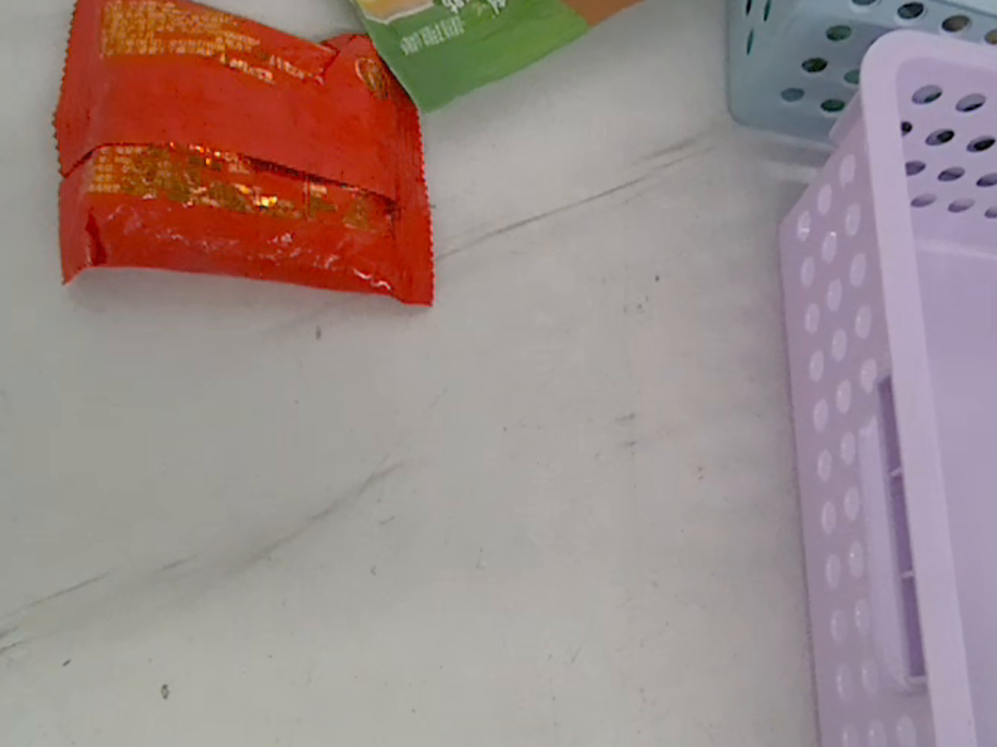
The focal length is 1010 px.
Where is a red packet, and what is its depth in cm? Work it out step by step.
Position in the image: (233, 136)
Edges: (55, 125), (420, 151)
Apparent size = sqrt((420 - 55)**2 + (151 - 125)**2) = 366 px
Actual size ~ 9.8 cm
Depth = focal length * actual size / apparent size = 1010 * 9.8 / 366 = 27.0 cm
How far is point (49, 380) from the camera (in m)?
0.259
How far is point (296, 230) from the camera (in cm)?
27.4
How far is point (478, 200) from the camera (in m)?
0.311
